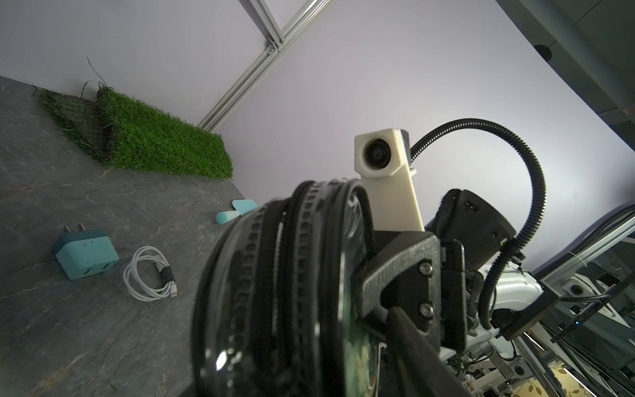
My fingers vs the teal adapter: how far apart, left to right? My estimate is 26.6 cm left.
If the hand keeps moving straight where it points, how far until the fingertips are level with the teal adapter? 13.5 cm or so.
